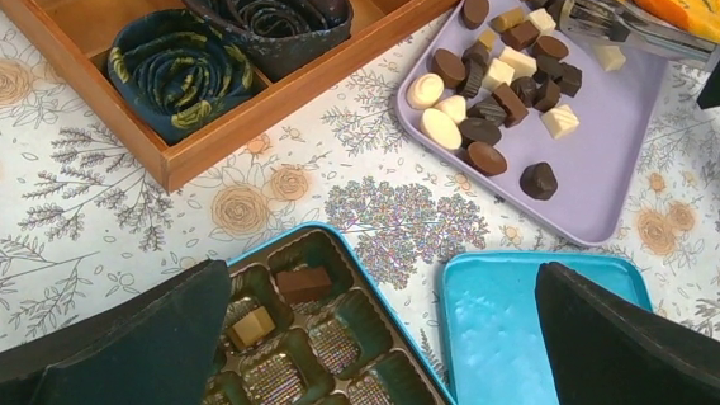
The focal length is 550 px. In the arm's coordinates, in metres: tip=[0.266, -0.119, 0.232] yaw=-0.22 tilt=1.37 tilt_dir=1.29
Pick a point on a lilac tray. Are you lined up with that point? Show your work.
Lilac tray: pixel (591, 156)
Spot straight below the gripper: (281, 386)
Error right in the picture: about 0.266 m
Error up in the picture: about 0.218 m
Picture right, in the arm's axes = (cos(yaw), sin(yaw)) = (cos(-0.22), sin(-0.22)) = (0.976, -0.218)
Picture up, in the arm's axes = (-sin(yaw), cos(yaw)) = (0.218, 0.976)
Move = error right * picture right + error up * picture up = 0.266 * (0.976, -0.218) + 0.218 * (0.218, 0.976) = (0.307, 0.155) m
New position = tip + move = (0.266, -0.119) + (0.307, 0.155) = (0.573, 0.036) m
Distance to move = sqrt(0.307^2 + 0.155^2) = 0.344 m
Lined up (within 0.02 m)? 0.344 >= 0.02, so no
